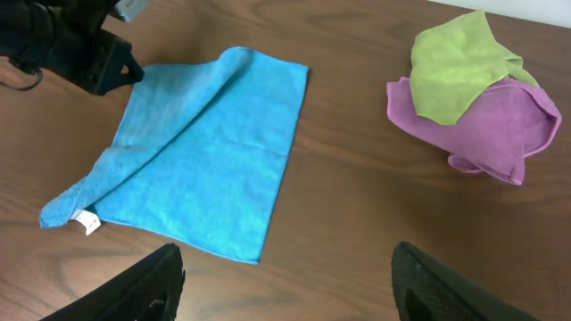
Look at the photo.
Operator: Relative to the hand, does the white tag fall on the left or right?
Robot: left
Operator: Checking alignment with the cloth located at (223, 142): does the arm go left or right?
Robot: left
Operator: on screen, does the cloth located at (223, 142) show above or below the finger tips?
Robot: above
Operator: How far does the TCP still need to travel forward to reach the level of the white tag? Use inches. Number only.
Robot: 8.7
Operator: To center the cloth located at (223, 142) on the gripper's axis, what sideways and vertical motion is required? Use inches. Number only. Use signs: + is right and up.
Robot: (-3.4, -3.0)
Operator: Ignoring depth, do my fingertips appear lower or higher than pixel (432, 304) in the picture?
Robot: higher
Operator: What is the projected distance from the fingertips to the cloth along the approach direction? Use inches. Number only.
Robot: 12.0
